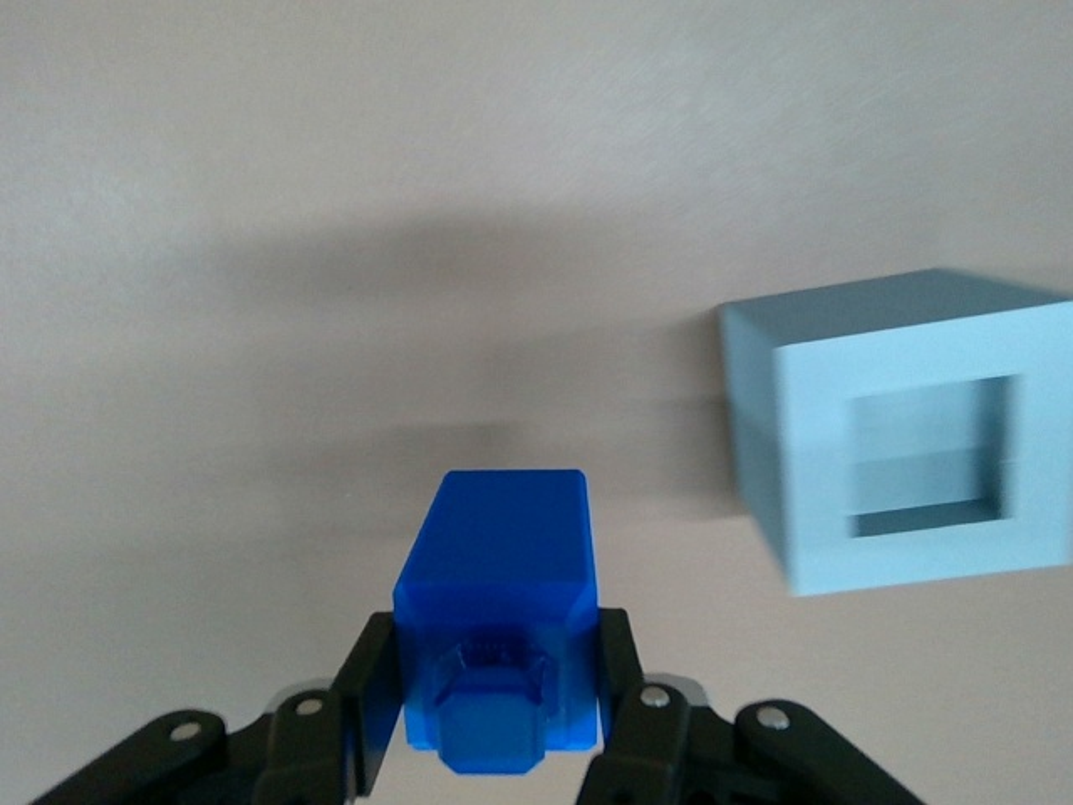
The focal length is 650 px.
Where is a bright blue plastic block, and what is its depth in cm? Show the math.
Location: (497, 612)
Opposite edges: (396, 623), (597, 620)
Size in the image = sqrt((597 - 396)^2 + (623 - 620)^2) = 201 px
True size ≈ 4.4 cm
Distance from the camera = focal length * true size / size in the image = 650 * 4.4 / 201 = 14.2 cm
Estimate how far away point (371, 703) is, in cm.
12.1
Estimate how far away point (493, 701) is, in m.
0.13
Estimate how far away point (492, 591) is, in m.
0.14
